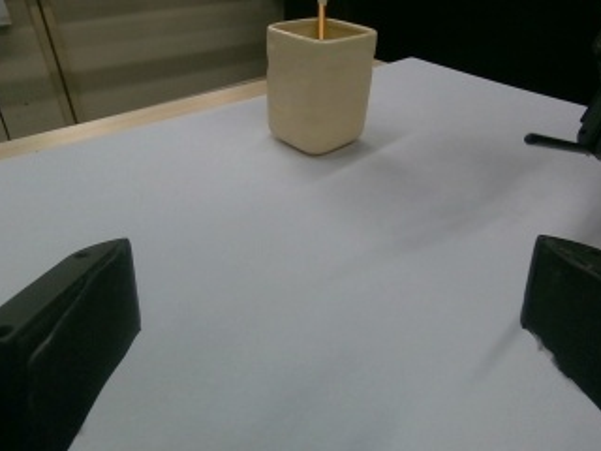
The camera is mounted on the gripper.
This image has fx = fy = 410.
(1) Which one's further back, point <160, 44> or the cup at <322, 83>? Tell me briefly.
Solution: Point <160, 44>, it's more distant.
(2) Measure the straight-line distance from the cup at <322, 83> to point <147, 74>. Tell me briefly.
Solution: Around 136.5 cm, point to point.
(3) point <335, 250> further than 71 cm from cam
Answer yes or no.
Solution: No
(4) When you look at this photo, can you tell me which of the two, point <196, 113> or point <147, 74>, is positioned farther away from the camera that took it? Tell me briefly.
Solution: The farther one is point <147, 74>.
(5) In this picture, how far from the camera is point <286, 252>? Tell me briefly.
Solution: About 29.2 cm from the camera.
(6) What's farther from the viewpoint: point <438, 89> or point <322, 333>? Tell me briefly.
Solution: Point <438, 89>.
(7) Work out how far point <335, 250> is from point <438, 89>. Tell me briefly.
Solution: 39.6 cm
